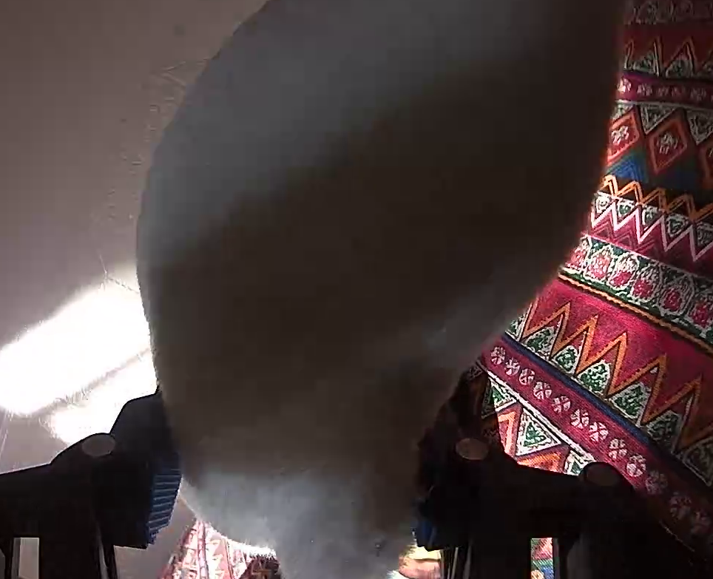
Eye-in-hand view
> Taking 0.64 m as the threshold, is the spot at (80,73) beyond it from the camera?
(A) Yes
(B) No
(B) No
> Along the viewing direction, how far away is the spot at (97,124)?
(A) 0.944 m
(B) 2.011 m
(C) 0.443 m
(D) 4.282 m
(C) 0.443 m
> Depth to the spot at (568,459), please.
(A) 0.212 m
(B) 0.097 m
(A) 0.212 m
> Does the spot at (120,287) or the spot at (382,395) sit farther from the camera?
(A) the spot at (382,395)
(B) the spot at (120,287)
(B) the spot at (120,287)
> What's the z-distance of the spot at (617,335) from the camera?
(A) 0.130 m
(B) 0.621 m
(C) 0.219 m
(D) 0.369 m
(C) 0.219 m
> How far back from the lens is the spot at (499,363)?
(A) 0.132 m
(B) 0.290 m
(B) 0.290 m
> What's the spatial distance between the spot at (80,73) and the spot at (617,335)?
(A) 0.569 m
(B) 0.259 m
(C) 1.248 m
(A) 0.569 m
